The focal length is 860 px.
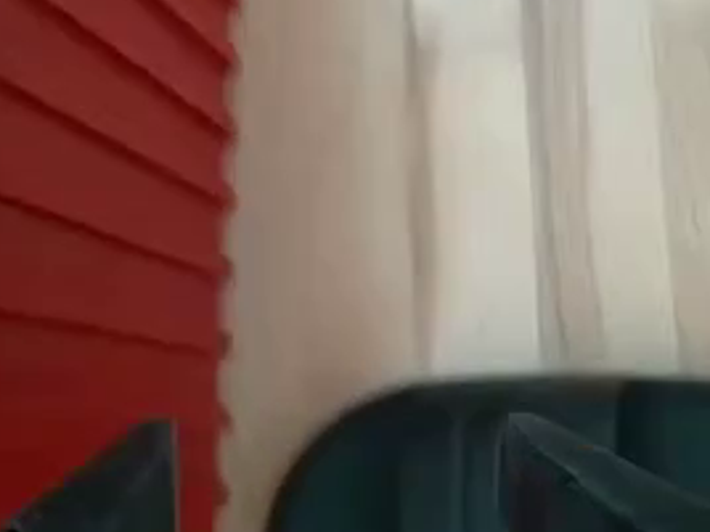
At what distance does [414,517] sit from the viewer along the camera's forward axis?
29.7cm

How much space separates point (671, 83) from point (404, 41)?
0.109 meters

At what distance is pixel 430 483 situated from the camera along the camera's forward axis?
0.298 metres

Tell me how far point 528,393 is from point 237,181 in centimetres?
16.3

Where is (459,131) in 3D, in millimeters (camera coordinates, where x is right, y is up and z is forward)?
(43, 56, 369)

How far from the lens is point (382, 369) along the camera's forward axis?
359 mm

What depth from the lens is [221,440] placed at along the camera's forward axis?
370 millimetres

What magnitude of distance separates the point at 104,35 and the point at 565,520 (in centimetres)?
22.5

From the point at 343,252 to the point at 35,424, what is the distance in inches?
7.16

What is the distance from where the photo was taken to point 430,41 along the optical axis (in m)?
0.378

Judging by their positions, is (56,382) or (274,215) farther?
(274,215)

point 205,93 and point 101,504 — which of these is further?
point 205,93

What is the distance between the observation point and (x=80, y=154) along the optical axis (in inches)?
9.83

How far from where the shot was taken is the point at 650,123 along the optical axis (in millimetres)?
348

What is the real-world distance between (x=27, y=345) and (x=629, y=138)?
24.3 cm

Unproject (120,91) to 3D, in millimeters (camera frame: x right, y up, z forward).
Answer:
(-78, 58, 278)

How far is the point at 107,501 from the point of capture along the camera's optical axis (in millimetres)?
76

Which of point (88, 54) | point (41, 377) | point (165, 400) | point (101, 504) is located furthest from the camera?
point (165, 400)

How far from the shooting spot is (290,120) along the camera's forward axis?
0.390 metres

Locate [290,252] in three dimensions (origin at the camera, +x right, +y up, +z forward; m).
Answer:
(-0.030, 0.006, 0.379)

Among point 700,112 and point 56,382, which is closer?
point 56,382

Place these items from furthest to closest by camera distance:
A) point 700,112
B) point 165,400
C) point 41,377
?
point 700,112 > point 165,400 > point 41,377

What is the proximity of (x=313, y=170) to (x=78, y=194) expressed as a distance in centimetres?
15.1
